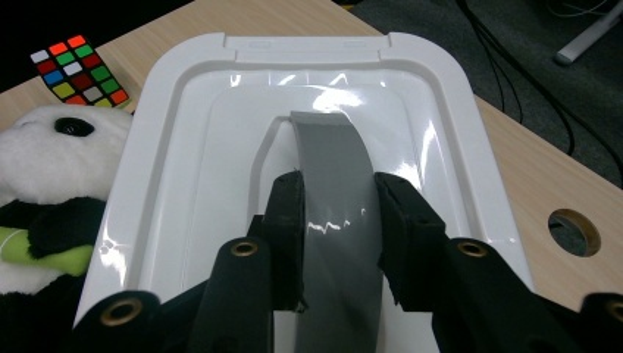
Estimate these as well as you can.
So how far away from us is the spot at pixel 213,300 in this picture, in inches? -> 2.2 inches
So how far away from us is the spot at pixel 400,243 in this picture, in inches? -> 3.2 inches
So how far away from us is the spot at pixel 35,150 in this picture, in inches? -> 8.4 inches
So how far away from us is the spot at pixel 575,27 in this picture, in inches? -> 58.5 inches
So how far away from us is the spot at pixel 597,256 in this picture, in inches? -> 12.0 inches
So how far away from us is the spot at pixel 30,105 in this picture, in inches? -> 14.3 inches
